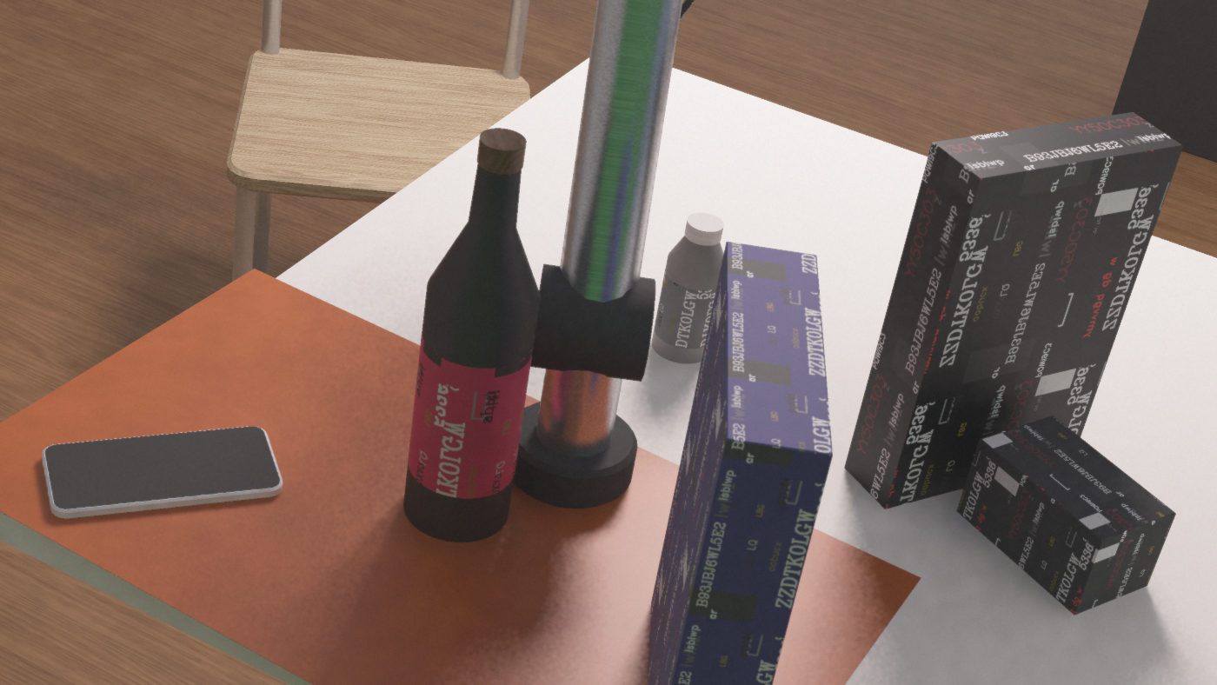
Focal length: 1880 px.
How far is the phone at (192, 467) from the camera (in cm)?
130.0
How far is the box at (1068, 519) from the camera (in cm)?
136.3
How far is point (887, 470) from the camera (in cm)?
141.2
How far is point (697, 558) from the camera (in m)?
1.022
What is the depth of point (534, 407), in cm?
140.9
